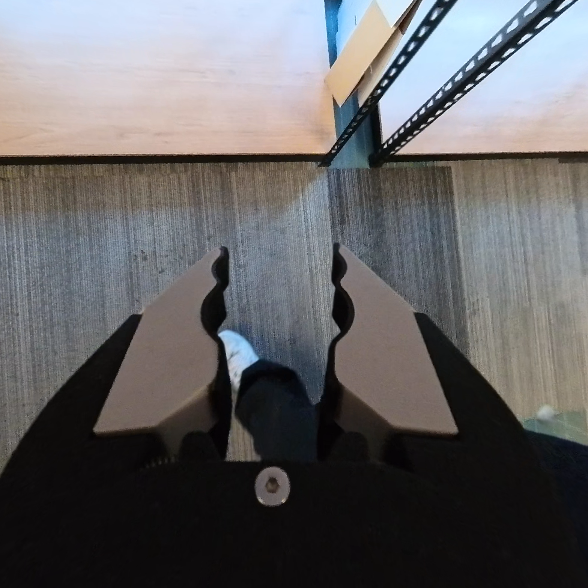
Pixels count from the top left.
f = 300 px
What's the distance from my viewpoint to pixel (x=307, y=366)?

Around 97.6 centimeters.

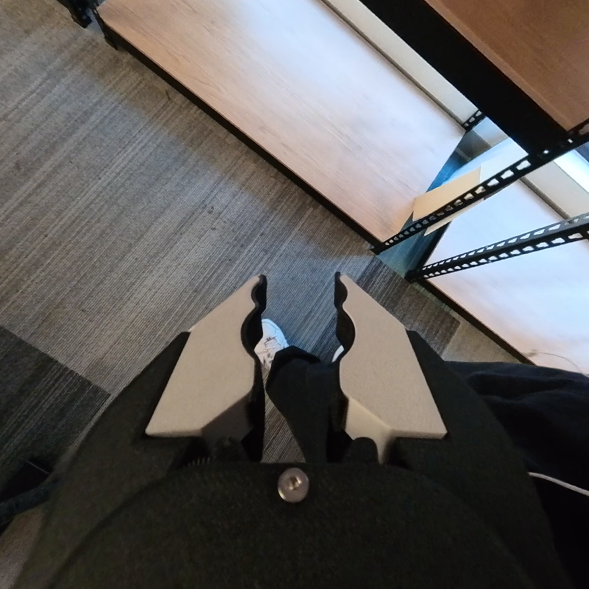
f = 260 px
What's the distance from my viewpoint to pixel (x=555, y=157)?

Around 42.5 centimeters.

